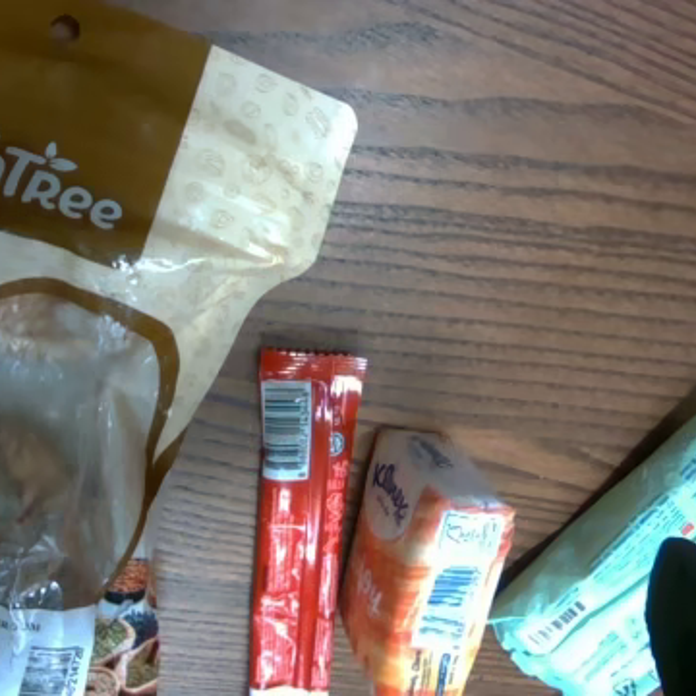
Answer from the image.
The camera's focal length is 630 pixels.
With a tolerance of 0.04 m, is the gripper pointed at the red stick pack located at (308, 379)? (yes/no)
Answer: yes
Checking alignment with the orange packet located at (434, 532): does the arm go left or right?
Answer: right
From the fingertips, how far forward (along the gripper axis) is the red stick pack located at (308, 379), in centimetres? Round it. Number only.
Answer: 10
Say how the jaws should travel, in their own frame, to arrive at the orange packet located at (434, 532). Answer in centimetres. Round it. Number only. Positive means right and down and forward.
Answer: 3, 5, 6
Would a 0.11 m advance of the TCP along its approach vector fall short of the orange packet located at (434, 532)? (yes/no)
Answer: no
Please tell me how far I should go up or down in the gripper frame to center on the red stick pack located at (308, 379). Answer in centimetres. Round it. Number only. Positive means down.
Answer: 2
